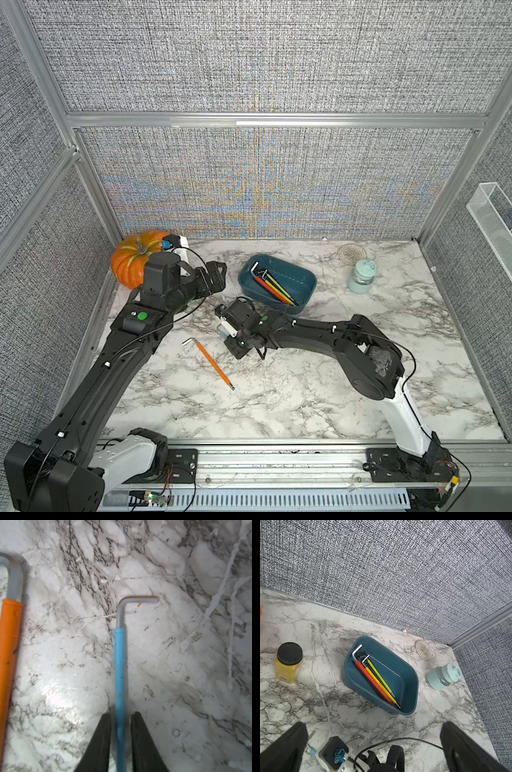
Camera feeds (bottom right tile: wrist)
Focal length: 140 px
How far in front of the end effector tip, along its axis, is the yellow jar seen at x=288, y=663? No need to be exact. 161 mm.
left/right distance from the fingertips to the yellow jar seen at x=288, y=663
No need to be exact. 154 mm left.
